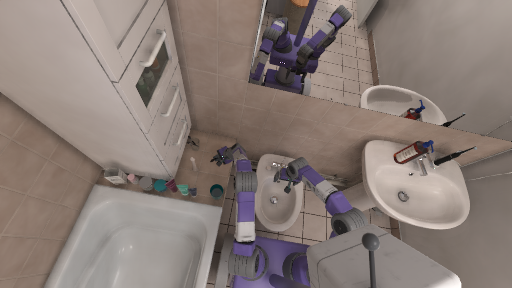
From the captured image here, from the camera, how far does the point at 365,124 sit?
1.255m

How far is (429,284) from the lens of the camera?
294 mm

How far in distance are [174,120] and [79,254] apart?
92.0 cm

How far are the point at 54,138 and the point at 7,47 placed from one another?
0.586 meters

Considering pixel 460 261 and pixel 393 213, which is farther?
pixel 460 261

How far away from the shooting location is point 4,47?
53.4 cm

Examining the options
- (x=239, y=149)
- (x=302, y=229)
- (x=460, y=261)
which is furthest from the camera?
(x=302, y=229)

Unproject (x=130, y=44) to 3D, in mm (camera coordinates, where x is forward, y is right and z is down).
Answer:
(614, -345, -273)

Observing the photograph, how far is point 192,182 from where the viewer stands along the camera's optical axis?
1449 mm

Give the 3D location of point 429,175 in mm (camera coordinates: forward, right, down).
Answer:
(1318, 1023, 186)

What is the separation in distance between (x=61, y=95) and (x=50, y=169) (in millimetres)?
521

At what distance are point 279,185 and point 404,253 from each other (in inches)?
53.80

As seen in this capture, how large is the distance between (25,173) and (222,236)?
1258 mm

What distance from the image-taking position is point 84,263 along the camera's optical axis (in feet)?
4.196

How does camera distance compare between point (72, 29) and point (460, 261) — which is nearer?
point (72, 29)

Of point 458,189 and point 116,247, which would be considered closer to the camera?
point 458,189

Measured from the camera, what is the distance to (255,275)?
905 millimetres

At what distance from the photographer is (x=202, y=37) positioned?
90.4cm

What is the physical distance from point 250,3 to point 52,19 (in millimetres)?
545

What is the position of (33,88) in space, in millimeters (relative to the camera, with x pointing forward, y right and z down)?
(679, -676, -169)

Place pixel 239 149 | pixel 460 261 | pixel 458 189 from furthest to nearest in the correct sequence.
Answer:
1. pixel 460 261
2. pixel 458 189
3. pixel 239 149

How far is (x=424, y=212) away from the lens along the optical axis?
51.65 inches

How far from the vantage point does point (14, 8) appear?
1.412 ft
